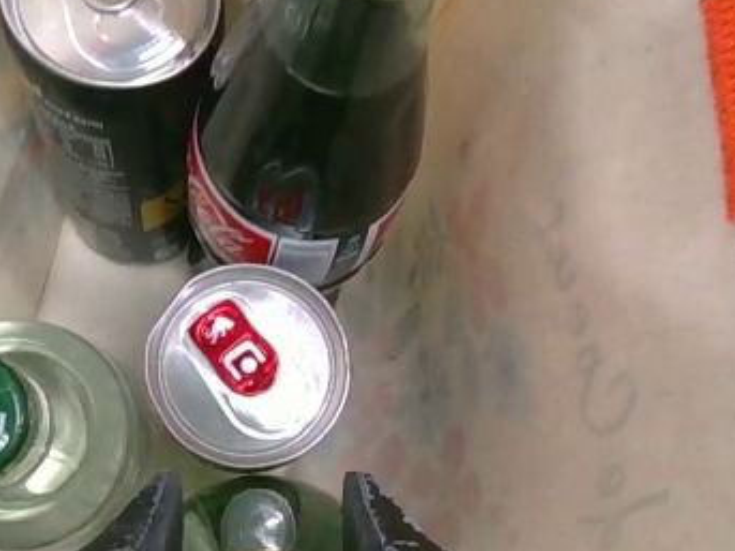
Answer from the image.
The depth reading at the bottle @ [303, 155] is 178 millimeters.
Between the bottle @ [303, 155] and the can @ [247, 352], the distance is 52 millimeters.
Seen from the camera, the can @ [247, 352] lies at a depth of 207 millimeters.
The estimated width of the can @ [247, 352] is 51 millimeters.
